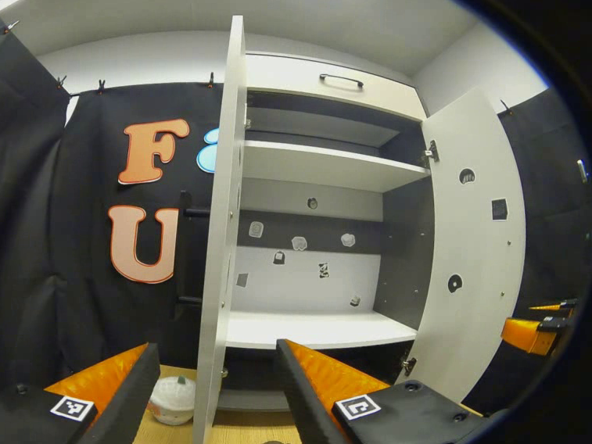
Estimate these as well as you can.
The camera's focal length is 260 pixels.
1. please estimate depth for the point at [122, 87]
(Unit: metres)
0.902 metres
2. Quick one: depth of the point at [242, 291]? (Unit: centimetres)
74.5 centimetres
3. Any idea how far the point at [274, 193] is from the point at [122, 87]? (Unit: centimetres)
106.4 centimetres
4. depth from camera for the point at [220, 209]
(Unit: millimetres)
250 millimetres
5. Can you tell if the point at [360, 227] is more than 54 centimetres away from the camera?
yep
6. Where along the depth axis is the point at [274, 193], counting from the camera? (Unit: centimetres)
79.6 centimetres
